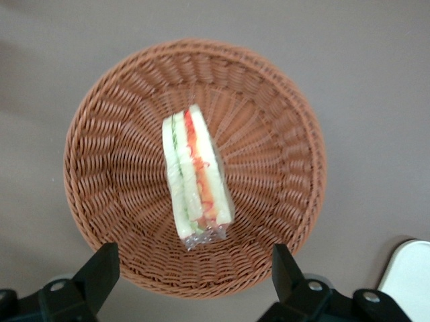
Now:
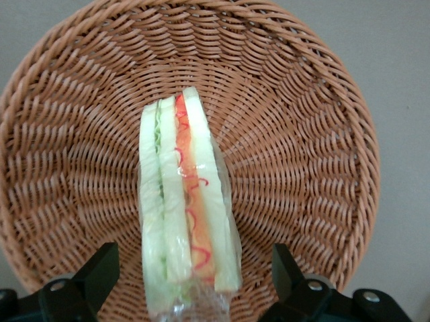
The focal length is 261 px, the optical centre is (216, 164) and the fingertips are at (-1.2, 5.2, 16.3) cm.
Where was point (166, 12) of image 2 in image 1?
[175, 57]
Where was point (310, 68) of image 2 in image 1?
[273, 87]
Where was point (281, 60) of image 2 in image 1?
[254, 81]
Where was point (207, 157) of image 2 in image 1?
[207, 149]
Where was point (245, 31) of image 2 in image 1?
[228, 65]
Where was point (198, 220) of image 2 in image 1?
[204, 185]
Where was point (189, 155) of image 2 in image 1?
[196, 149]
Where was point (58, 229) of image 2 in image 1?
[108, 209]
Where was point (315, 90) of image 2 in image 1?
[279, 100]
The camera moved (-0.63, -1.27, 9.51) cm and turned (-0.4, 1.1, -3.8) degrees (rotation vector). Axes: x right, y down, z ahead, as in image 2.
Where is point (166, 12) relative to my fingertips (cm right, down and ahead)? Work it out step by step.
Same point in image 1: (175, 57)
Lens distortion: small
Without the rotation = (175, 57) rotated by (0.4, -1.1, 3.8) degrees = (177, 52)
Parallax in y = 52 - 12 = 40 px
Pixels from centre = 52 - 164 = -112 px
Depth = (focal length * move down - pixels from centre * move ahead) / parallax = (261 * (-1.27) - (-112) * 9.51) / 40 = (-331.47 - (-1065.12)) / 40 = 733.65 / 40 = 18.3 cm
Right of the camera = (x - centre x) * depth / focal length = (166 - 216) * 18.3 / 261 = -3.5 cm
Down from the camera = (y - centre y) * depth / focal length = (12 - 164) * 18.3 / 261 = -10.7 cm
Offset = (right, down, depth) - fingertips = (-3.5, -10.7, 18.3) - (-1.2, 5.2, 16.3) = (-2.3, -15.9, 2.0) cm
Would closing now pinch that exact spot? no
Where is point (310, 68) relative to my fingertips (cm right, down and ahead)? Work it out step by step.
Same point in image 1: (273, 87)
Lens distortion: small
Without the rotation = (273, 87) rotated by (0.4, -1.1, 3.8) degrees = (273, 89)
Parallax in x = 273 - 310 = -37 px
Pixels from centre = 273 - 216 = 57 px
Depth = (focal length * move right - pixels from centre * move ahead) / parallax = (261 * (-0.63) - 57 * 9.51) / (-37) = (-164.43 - 542.07) / (-37) = -706.5 / (-37) = 19.1 cm
Right of the camera = (x - centre x) * depth / focal length = (310 - 216) * 19.1 / 261 = 6.9 cm
Down from the camera = (y - centre y) * depth / focal length = (68 - 164) * 19.1 / 261 = -7.0 cm
Offset = (right, down, depth) - fingertips = (6.9, -7.0, 19.1) - (-1.2, 5.2, 16.3) = (8.1, -12.2, 2.8) cm
Would closing now pinch that exact spot? no
